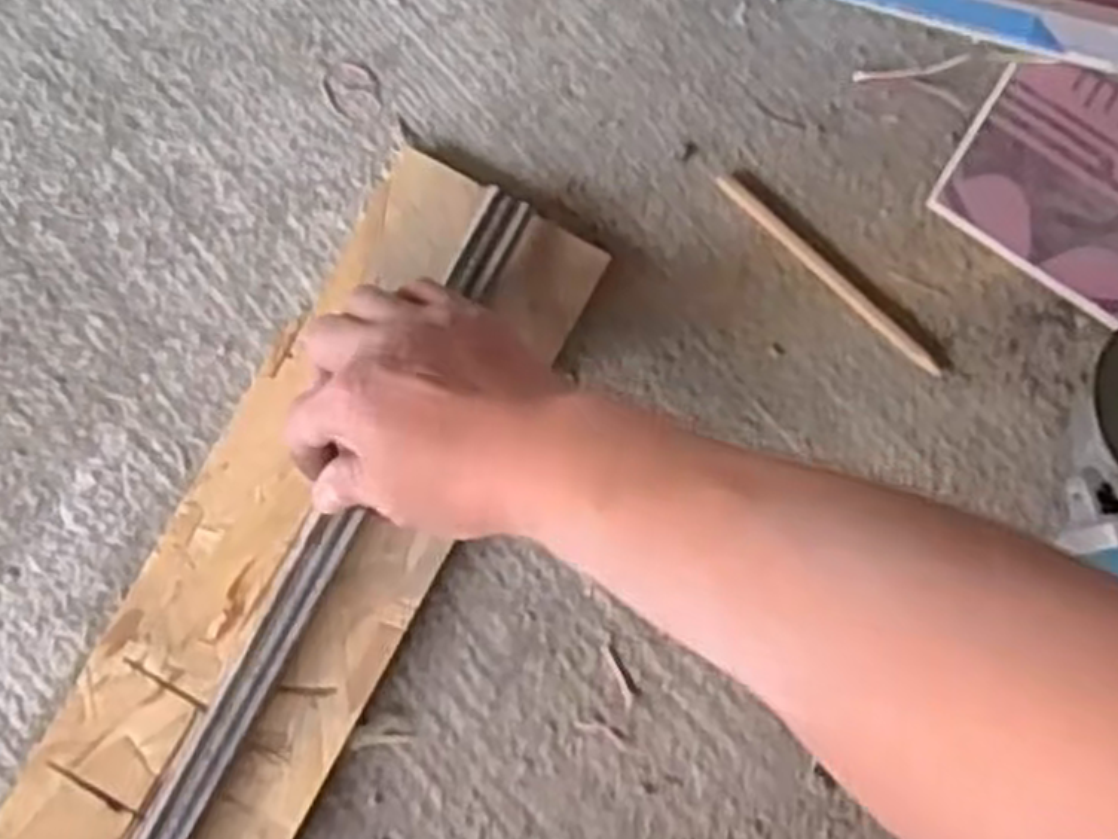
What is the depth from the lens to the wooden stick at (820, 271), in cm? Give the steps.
Edge pixels: (721, 173), (942, 376)
True span across the view ≈ 13.9 cm
Span in the image = √((942 - 721)² + (376 - 173)²) = 300 px
Focal length ≈ 1190 px
Distance = focal length × true span / span in the image = 1190 × 13.9 / 300 = 55.1 cm
